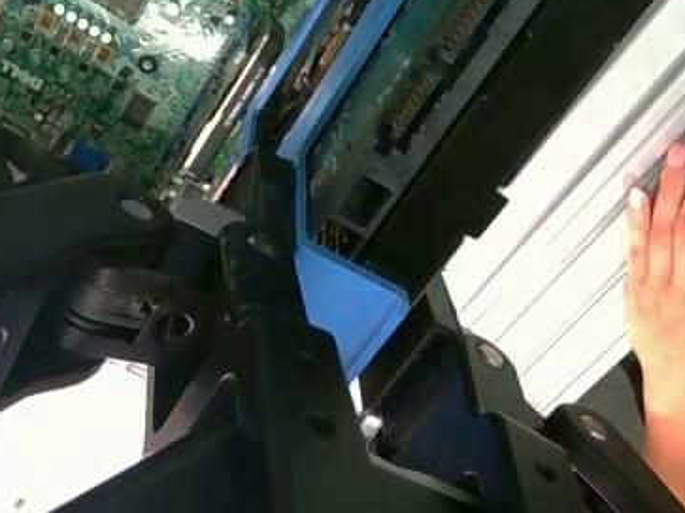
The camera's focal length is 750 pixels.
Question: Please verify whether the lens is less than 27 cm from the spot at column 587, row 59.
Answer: yes

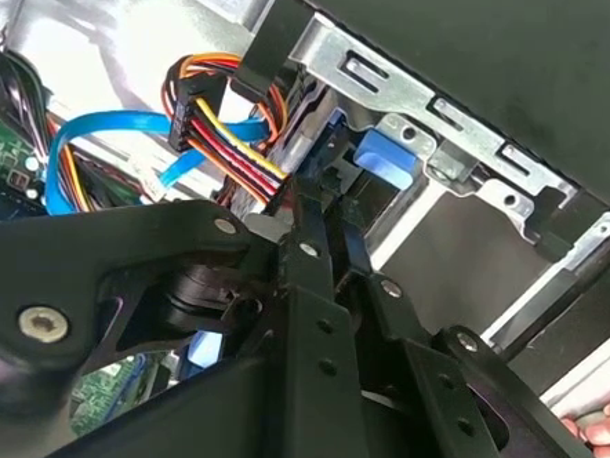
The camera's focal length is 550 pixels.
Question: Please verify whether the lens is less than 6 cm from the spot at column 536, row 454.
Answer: no

